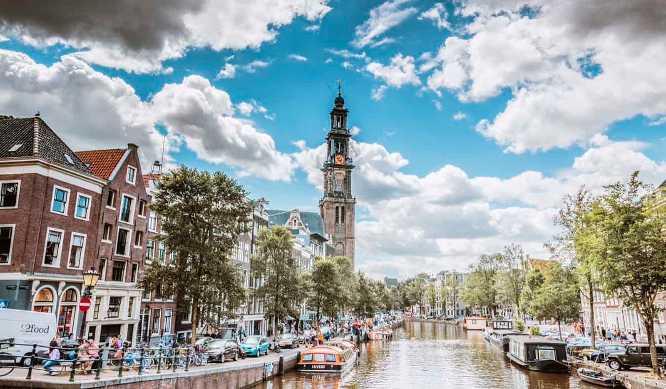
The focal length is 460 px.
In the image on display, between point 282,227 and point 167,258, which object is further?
point 282,227

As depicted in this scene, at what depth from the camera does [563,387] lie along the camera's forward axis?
3459 centimetres

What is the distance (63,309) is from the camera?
34.3 metres

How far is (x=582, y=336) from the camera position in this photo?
6838 centimetres

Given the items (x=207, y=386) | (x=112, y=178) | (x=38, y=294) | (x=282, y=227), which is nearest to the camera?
(x=207, y=386)

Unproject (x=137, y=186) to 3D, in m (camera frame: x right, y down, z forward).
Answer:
(-18.38, -0.72, 42.72)

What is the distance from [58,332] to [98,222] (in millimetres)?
9095

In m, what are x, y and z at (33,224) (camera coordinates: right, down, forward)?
(-20.84, 2.10, 31.72)

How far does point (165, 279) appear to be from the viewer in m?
33.4

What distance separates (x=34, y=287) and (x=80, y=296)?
4.44 m

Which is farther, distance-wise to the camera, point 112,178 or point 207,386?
point 112,178

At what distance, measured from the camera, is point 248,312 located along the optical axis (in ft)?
212

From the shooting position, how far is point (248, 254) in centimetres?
6481

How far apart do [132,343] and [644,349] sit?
42174 mm

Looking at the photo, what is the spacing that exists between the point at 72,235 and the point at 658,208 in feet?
148

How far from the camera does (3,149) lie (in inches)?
1312

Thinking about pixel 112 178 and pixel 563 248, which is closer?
pixel 112 178

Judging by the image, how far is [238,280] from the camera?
1394 inches

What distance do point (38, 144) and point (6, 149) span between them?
2420mm

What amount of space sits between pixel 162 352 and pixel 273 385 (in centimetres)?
978

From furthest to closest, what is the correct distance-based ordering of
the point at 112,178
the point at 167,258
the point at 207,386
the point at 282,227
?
1. the point at 282,227
2. the point at 167,258
3. the point at 112,178
4. the point at 207,386

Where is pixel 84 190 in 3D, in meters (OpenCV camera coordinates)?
(-19.86, -0.32, 36.34)

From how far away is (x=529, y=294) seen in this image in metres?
79.1
